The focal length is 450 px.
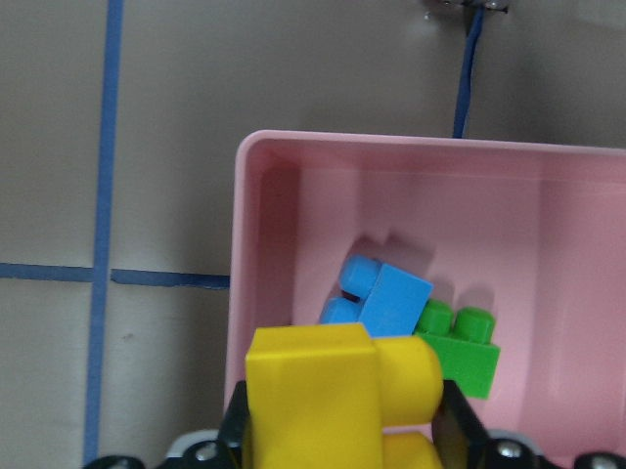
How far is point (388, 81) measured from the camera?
0.324 meters

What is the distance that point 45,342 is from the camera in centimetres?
31.6

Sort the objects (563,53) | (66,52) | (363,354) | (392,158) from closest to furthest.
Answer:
(363,354) < (392,158) < (66,52) < (563,53)

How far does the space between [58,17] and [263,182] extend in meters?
0.173

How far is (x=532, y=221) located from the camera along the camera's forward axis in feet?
1.123

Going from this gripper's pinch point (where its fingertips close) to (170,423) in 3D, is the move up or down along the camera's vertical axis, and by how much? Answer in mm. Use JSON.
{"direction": "down", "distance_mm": 79}

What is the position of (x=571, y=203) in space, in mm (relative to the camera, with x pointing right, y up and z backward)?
(195, 25, -344)

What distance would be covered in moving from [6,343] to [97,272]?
0.080m

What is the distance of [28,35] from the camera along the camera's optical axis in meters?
0.298

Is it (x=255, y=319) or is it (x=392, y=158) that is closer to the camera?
(x=392, y=158)

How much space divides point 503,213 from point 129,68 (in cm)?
28.4

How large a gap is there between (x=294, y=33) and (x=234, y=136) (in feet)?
0.271

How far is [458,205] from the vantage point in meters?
0.335

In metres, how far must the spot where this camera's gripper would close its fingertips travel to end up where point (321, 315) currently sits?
0.165

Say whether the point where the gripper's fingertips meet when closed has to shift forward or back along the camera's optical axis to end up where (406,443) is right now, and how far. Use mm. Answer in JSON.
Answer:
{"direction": "back", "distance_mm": 22}

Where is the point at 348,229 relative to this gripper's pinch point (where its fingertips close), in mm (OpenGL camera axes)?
(12, 63, -167)

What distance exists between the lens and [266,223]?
0.321m

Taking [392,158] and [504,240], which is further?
[504,240]

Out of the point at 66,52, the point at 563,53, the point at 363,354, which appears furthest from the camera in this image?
the point at 563,53

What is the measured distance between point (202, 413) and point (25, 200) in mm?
193

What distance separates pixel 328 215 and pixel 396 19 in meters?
0.147

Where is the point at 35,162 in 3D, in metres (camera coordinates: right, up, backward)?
(-0.188, 0.050, -0.305)

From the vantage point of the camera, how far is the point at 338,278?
1.081 ft

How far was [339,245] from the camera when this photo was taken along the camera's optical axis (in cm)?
32.8

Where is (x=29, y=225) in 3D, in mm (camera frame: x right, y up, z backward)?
(-194, 8, -308)

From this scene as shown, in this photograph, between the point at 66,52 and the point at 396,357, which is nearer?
the point at 396,357

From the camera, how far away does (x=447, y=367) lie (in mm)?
309
